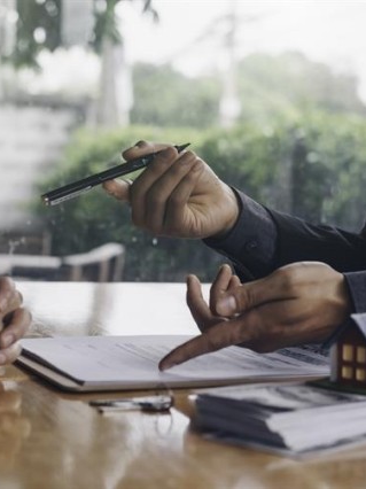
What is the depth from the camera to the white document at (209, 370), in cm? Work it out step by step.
Opposite edges: (25, 366), (328, 359)
Actual span parallel to the image plane ≈ 36.3 cm
Span in the image = sqrt((328 - 25)^2 + (366 - 359)^2) = 303 px
Focal length ≈ 930 px
Depth = focal length * actual span / span in the image = 930 * 36.3 / 303 = 111.4 cm
